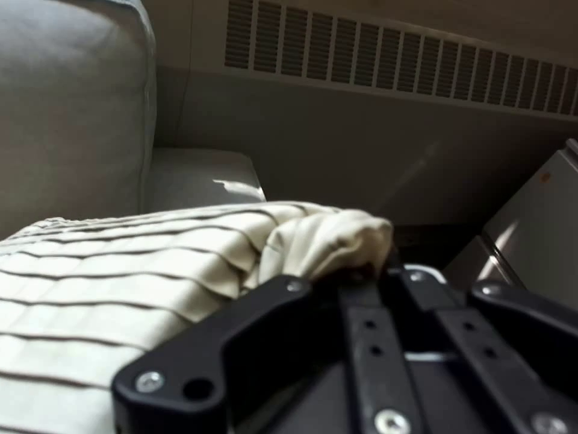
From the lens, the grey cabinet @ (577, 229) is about 97.4 cm away.
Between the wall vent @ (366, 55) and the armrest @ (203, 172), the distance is 37.1 cm.
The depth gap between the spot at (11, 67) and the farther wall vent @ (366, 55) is 43.7 cm.
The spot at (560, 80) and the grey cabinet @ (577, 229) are 36.9 cm apart.
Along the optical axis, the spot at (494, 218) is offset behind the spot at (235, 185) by 39.8 cm.
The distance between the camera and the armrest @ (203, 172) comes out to 74.9 cm.
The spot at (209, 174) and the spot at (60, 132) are 33.6 cm apart.
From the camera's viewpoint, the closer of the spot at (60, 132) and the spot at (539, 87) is the spot at (60, 132).
